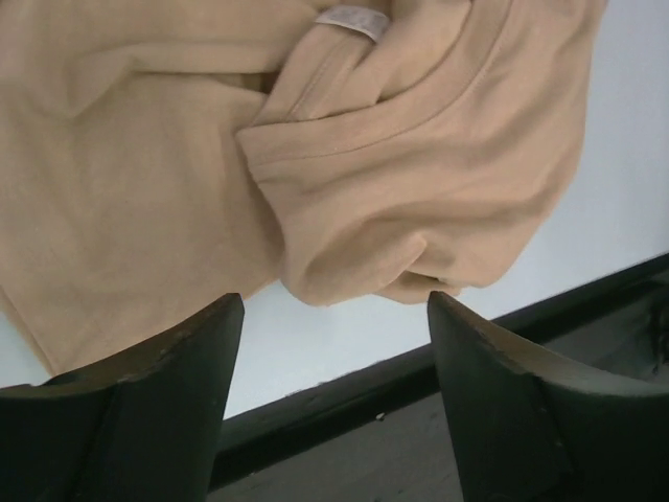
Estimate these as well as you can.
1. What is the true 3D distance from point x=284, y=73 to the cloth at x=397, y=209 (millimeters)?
~85mm
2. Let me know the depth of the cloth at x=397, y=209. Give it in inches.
~8.2in
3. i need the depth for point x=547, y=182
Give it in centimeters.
~24.7cm
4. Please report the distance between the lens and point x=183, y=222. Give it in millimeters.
~196mm
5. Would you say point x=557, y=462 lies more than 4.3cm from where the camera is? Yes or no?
Yes
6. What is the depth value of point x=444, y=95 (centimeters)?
~20.3cm
